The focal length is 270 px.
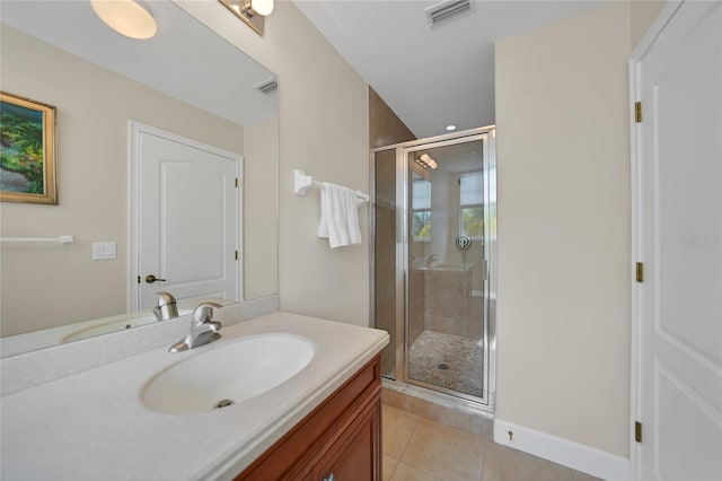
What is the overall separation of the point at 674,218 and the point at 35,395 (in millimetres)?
1927

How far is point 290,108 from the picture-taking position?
1.38 m

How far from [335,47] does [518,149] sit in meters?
1.29

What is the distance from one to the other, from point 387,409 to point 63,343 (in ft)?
5.88

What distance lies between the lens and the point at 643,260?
1.19 metres

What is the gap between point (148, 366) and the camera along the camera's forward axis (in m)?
0.70

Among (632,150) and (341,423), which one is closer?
(341,423)

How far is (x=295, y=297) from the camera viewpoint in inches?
55.1

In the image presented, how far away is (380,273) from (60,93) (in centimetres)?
187

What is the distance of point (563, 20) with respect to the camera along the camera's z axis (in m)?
1.45

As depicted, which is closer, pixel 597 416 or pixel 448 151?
pixel 597 416

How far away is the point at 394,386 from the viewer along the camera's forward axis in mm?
1970

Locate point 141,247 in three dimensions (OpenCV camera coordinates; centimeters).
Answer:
(-68, 2, 83)

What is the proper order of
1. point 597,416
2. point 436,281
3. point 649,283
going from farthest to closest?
1. point 436,281
2. point 597,416
3. point 649,283

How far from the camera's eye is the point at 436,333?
2.38 metres

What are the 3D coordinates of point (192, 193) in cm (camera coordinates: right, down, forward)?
(-62, -17, 98)

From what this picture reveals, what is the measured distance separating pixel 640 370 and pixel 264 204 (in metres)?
1.90

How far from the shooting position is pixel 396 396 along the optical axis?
1892 millimetres

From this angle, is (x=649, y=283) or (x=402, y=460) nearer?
(x=649, y=283)

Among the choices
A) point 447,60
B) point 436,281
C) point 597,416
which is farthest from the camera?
point 436,281

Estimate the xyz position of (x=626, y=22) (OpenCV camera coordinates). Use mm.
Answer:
(1320, -1085, 1324)

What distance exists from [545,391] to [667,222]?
3.31ft

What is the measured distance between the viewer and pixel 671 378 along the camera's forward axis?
3.26ft
